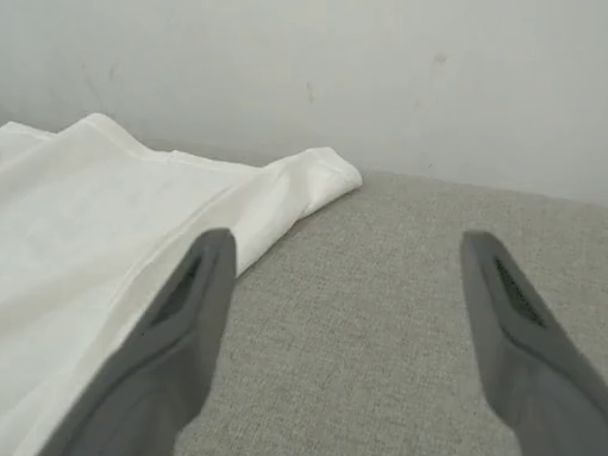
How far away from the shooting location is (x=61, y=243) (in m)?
0.363

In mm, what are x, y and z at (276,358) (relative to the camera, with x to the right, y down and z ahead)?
(-12, 60, 274)

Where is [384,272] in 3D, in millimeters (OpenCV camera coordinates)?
(45, 24, 323)

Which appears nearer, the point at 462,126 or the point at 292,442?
the point at 292,442

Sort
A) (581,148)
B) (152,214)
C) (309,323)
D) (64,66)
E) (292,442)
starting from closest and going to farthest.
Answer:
(292,442) < (309,323) < (152,214) < (581,148) < (64,66)

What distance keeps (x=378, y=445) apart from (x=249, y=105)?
429 millimetres

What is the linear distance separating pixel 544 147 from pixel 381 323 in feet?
0.986

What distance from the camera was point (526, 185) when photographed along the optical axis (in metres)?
0.526

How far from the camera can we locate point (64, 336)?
295 millimetres

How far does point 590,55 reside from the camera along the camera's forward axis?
0.447 meters

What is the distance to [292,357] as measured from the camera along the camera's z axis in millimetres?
273

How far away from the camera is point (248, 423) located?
247 millimetres

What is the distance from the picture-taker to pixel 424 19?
48.2 centimetres

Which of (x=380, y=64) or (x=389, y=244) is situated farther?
(x=380, y=64)

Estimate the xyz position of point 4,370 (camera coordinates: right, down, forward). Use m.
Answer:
(-0.137, 0.065, 0.280)

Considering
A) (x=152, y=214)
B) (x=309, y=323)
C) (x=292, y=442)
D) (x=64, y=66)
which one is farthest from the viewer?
(x=64, y=66)

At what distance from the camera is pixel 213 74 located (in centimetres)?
59.2

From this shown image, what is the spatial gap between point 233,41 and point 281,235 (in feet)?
0.911

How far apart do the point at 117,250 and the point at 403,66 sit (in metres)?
0.301

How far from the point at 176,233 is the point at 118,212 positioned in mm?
68

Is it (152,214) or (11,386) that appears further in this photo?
(152,214)

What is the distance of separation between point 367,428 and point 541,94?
0.356m

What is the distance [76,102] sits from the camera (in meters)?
0.665
